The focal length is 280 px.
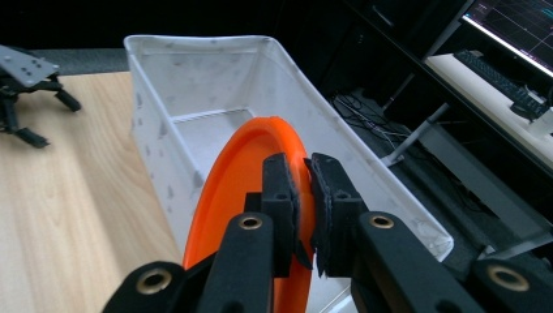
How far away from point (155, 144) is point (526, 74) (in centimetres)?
170.7

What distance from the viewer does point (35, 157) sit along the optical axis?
44.6 centimetres

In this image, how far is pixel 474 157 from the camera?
164.4cm

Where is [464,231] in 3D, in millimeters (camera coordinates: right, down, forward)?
(1154, 460, 1719)

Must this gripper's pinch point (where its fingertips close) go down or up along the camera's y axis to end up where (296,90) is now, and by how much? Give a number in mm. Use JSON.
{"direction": "up", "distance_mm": 133}

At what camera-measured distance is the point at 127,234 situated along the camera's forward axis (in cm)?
42.3

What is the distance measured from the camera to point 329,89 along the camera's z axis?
1.982 metres

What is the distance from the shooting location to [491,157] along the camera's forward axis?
1.576 m

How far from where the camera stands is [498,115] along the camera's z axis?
101.8cm

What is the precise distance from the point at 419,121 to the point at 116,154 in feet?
6.663

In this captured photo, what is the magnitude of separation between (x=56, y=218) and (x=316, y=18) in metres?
1.694

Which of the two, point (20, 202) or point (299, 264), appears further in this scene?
point (20, 202)

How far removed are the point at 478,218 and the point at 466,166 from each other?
0.544 meters

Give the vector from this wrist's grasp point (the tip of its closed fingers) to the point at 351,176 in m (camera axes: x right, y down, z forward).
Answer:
(0.123, 0.029, 0.382)

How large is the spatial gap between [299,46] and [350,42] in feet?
1.247

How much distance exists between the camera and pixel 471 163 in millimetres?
1512

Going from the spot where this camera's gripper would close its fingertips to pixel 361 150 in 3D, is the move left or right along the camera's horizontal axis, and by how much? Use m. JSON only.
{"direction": "right", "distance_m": 0.130}

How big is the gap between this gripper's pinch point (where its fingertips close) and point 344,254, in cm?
4.1

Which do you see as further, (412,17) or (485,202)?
(412,17)

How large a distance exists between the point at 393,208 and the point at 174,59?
43.2cm

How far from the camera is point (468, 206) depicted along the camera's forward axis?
1876mm

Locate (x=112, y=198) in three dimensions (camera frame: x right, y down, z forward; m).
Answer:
(-0.258, 0.067, 0.446)

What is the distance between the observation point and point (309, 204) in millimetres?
90

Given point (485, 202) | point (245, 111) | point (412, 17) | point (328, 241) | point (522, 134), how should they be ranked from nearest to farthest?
point (328, 241)
point (245, 111)
point (522, 134)
point (485, 202)
point (412, 17)

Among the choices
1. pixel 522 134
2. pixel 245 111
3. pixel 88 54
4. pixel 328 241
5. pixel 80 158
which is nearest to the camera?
pixel 328 241

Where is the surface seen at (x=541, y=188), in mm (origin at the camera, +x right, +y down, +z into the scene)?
(1330, 161, 1409)

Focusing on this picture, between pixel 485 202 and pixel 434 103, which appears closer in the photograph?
pixel 485 202
